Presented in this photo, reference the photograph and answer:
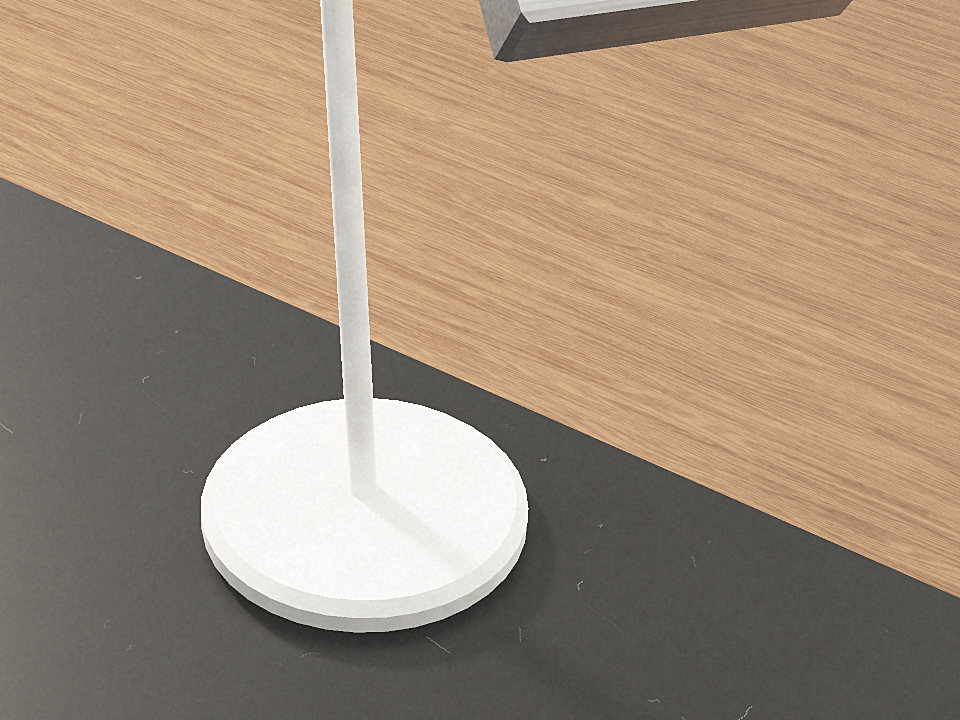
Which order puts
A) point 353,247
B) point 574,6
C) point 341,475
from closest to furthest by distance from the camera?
point 574,6 → point 353,247 → point 341,475

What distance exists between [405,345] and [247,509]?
1.50 meters

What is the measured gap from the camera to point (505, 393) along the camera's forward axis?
2.32m

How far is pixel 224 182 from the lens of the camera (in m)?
2.63

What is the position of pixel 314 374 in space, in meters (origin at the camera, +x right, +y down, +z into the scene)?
(-0.077, 0.007, 0.984)

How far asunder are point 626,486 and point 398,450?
10.2 cm

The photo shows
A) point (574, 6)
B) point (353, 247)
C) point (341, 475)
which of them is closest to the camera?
point (574, 6)

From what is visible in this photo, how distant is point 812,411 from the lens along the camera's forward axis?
232.1cm

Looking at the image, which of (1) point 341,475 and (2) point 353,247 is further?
(1) point 341,475

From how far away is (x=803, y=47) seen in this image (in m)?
2.96

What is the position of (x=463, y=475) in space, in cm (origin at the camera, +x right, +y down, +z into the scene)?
(-0.7, 4.9, 90.5)

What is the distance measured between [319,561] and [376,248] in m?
1.69

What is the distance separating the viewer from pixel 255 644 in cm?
84.6

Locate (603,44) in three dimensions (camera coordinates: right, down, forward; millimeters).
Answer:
(29, -74, 494)

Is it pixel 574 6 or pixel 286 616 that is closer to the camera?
pixel 574 6

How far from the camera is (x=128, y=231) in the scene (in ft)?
8.33

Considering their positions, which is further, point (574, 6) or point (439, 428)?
point (439, 428)

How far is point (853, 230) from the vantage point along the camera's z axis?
2.60 meters

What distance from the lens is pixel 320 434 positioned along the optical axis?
922mm

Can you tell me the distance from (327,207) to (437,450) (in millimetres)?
1703

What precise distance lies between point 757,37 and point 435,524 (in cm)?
220.3

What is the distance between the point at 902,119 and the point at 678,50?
1.084 ft

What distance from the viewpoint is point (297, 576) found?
0.85 metres
